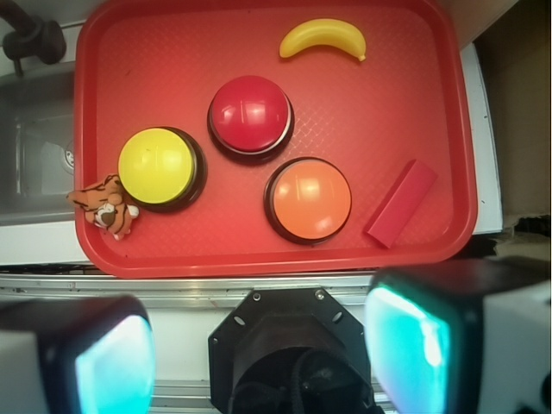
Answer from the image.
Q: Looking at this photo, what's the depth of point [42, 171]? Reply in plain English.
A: Roughly 31.5cm.
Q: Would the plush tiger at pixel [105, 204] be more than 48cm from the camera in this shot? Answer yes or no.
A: No
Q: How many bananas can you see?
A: There is one banana.
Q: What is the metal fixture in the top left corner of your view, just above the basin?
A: A faucet
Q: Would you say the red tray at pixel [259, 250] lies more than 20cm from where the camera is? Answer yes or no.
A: Yes
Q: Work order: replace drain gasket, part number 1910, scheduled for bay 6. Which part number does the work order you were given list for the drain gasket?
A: Part number 1910
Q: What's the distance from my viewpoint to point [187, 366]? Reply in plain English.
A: 30.6cm from the camera.
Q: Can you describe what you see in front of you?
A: I see a red tray beside a sink, holding three round buttons, a toy banana, a red block and a small tiger toy, with my gripper at the bottom of the view.
